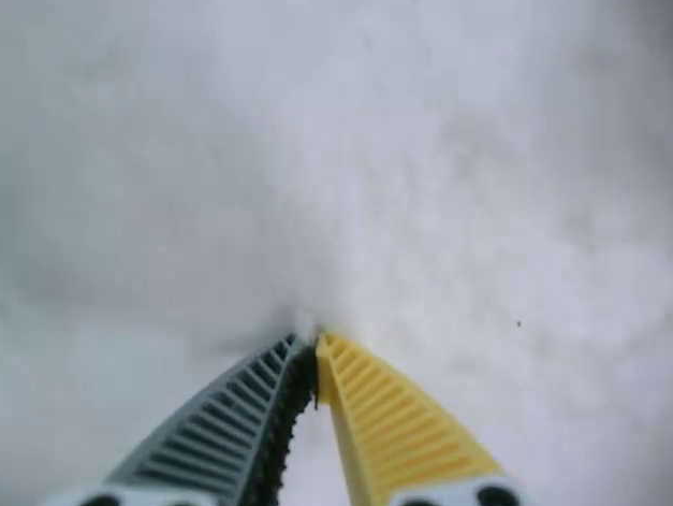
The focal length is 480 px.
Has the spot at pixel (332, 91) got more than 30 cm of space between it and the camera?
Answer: No.
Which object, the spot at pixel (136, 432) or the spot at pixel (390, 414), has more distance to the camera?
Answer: spot at pixel (136, 432)
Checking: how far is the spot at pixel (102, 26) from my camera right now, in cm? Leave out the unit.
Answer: 10.6
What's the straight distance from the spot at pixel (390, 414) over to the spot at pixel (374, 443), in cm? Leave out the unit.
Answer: 0.8
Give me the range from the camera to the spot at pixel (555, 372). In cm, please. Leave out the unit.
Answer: 12.9
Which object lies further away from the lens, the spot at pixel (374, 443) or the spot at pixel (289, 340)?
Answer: spot at pixel (289, 340)
